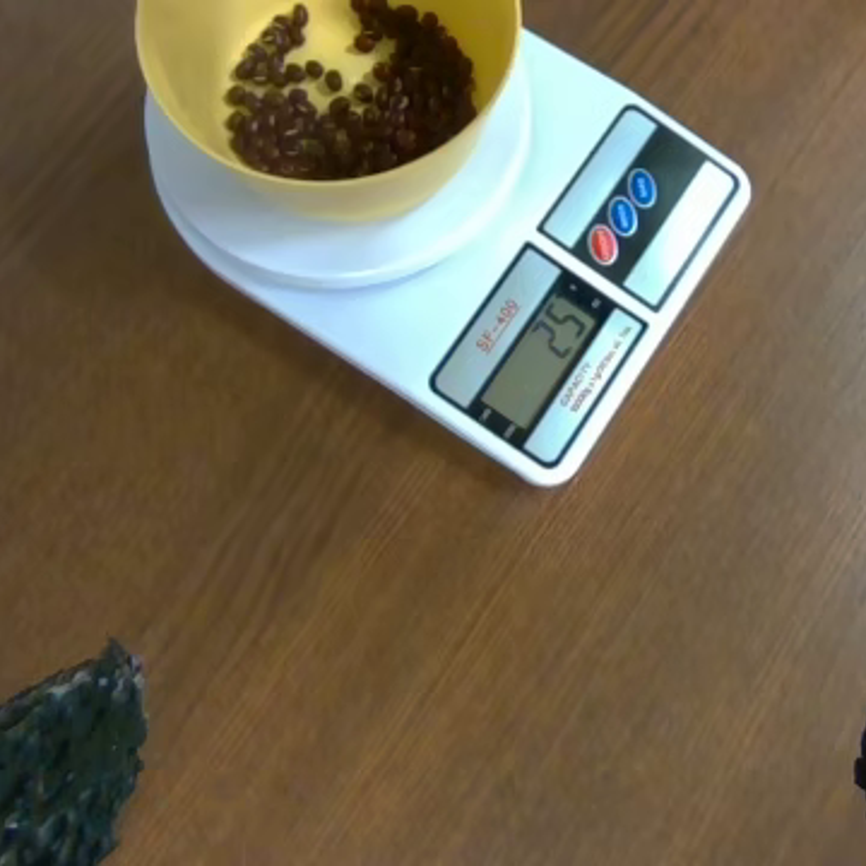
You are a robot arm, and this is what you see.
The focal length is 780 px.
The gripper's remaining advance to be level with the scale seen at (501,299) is two hundred ten millimetres.
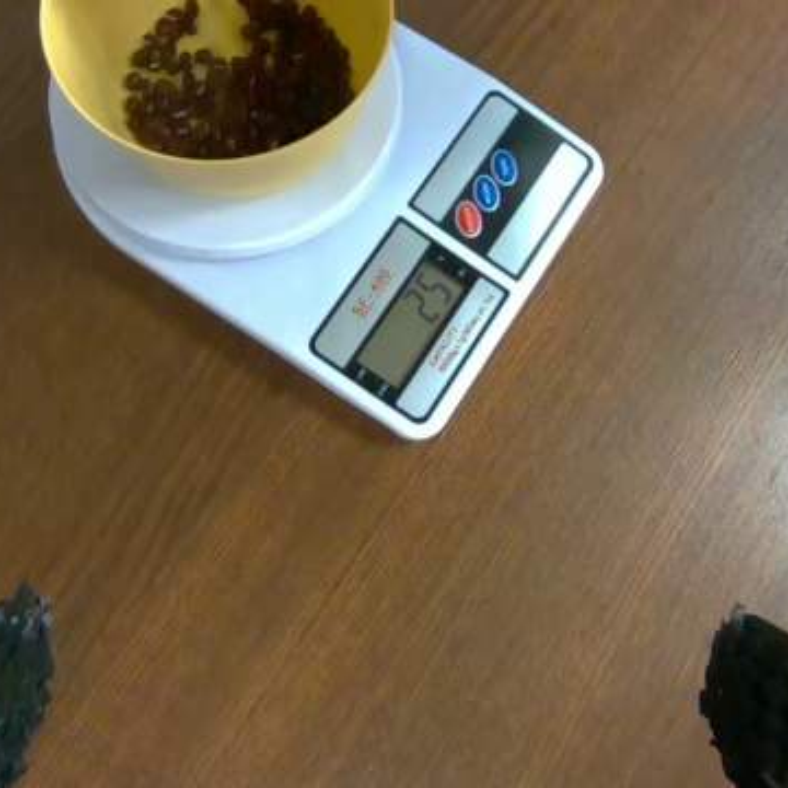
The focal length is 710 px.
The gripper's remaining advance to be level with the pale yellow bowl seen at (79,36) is two hundred seven millimetres.
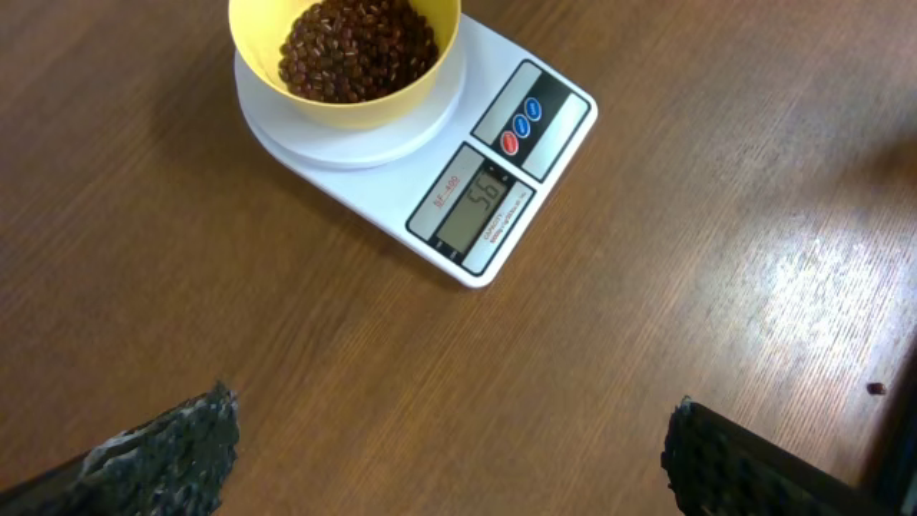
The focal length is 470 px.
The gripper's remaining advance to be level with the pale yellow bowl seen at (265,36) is two hundred sixteen millimetres.
